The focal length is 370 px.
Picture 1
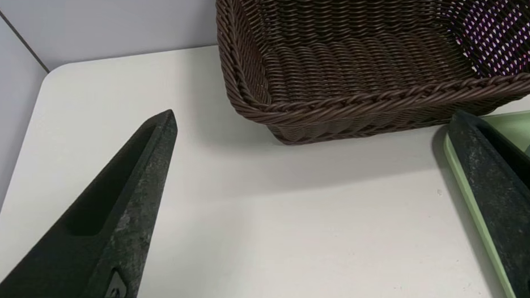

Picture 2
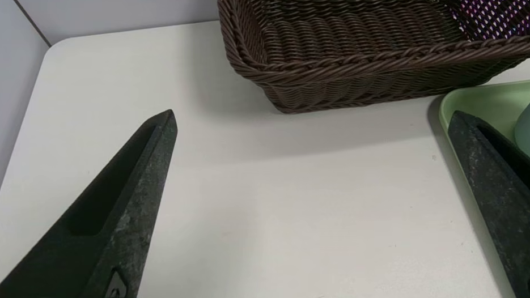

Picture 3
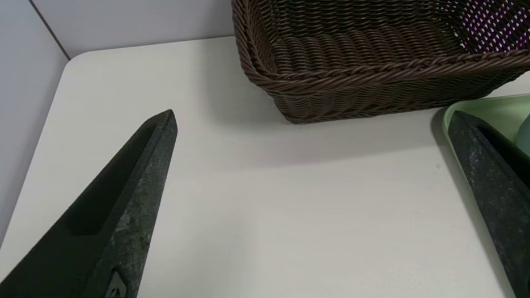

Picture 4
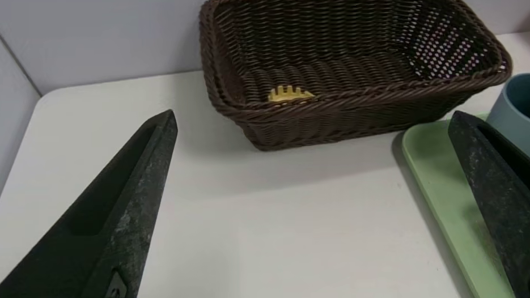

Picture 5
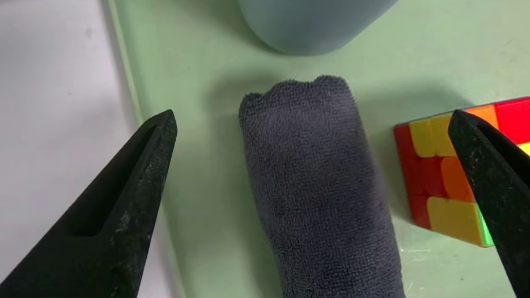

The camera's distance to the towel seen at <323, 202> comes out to 14 centimetres.
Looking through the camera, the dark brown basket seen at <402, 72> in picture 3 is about 29 centimetres away.
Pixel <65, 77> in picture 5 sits 18 centimetres from the camera.
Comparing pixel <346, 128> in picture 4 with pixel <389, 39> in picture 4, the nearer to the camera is pixel <346, 128> in picture 4.
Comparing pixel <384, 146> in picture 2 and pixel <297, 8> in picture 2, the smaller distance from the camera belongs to pixel <384, 146> in picture 2.
